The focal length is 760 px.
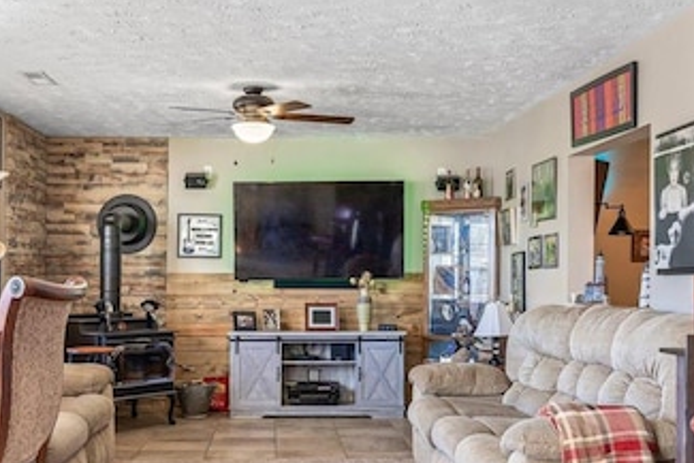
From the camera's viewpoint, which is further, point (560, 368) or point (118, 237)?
point (118, 237)

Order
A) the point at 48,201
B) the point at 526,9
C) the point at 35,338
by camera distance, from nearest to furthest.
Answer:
the point at 35,338 → the point at 526,9 → the point at 48,201

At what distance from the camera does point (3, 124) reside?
19.3ft

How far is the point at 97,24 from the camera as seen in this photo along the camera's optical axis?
13.0 ft

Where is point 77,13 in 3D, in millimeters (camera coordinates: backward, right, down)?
(-3807, -1370, -1102)

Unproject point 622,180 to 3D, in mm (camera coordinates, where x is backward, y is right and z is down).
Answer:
(-7313, 2499, -450)

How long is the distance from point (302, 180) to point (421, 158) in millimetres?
1172

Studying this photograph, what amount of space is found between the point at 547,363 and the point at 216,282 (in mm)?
3557

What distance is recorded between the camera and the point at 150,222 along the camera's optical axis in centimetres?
710

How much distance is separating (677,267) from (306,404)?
3.60 meters

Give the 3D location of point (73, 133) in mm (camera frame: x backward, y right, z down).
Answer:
(-6860, -2537, -908)

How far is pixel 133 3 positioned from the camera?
12.2ft

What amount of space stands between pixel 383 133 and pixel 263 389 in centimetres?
258

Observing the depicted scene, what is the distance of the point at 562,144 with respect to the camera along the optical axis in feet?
18.4

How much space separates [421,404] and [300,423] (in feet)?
6.77

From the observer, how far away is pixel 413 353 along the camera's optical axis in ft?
23.9

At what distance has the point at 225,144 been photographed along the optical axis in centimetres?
728

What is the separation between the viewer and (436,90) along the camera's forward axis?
18.3 ft

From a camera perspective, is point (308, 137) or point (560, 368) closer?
point (560, 368)

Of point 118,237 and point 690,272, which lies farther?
point 118,237

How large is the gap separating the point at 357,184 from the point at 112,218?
2331 mm

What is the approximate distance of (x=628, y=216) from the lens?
7.29 m

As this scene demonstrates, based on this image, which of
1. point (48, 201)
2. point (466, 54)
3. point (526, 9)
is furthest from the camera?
point (48, 201)
